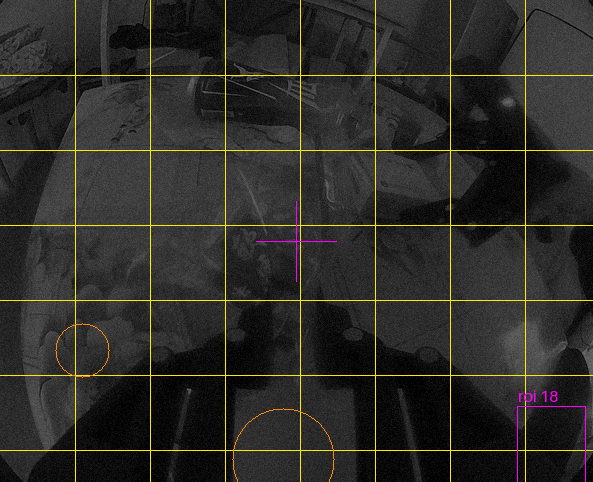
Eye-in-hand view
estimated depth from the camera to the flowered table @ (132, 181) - 0.167 meters.
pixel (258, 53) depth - 1.115 meters.
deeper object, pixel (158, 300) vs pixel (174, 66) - Pixel (174, 66).
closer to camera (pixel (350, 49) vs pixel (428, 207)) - Pixel (428, 207).
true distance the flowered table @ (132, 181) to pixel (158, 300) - 0.108 meters.
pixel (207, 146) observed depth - 0.209 meters.
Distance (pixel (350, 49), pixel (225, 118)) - 1.708 meters.
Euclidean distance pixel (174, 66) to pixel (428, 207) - 1.157 meters.
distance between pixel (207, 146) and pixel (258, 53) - 1.341 meters.
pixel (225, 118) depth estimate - 0.226 meters.
